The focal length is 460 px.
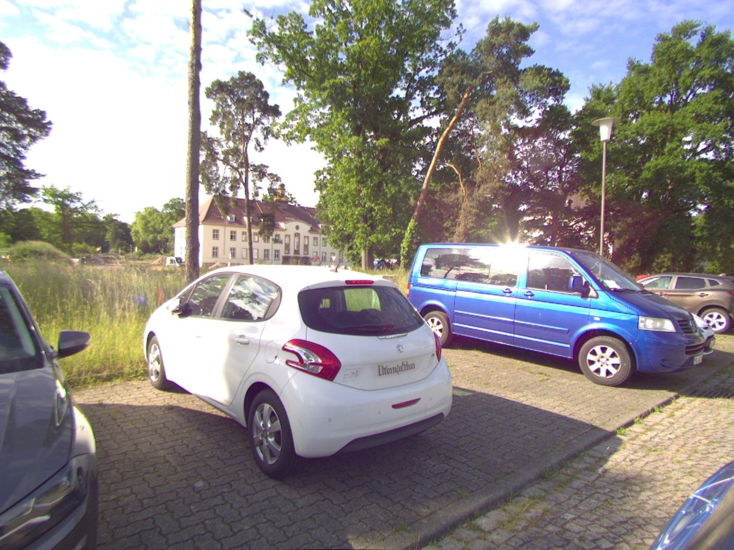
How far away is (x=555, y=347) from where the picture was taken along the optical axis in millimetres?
7154

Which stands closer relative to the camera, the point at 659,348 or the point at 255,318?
the point at 255,318

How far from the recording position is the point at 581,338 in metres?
6.87

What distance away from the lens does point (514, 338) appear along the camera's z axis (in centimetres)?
763

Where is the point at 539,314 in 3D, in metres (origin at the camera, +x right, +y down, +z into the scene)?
(2.67, 0.59, 7.29)

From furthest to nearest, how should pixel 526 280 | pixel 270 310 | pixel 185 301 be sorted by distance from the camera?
pixel 526 280 → pixel 185 301 → pixel 270 310

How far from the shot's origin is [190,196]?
1513 centimetres

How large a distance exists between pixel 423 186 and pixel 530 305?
30.4m

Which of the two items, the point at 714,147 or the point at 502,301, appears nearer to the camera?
the point at 502,301

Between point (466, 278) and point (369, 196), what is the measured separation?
30.8 metres

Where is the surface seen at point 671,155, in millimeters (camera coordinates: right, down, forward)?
(29987, -11441, 46804)

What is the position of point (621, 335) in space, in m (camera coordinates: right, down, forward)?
(3.66, 0.84, 6.83)

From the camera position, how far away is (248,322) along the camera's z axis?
3632mm

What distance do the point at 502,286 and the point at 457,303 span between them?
923 millimetres

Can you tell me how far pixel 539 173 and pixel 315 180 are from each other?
34612 millimetres

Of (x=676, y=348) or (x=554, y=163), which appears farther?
(x=554, y=163)

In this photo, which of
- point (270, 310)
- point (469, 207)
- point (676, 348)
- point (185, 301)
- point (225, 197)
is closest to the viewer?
point (270, 310)

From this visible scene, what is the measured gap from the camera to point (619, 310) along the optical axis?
6541 mm

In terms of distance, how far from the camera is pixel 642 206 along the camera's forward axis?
4135 cm

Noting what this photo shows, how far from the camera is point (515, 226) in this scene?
44.8m

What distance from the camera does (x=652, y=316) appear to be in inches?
252

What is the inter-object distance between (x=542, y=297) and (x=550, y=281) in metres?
1.14

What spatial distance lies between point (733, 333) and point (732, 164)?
50.3 meters
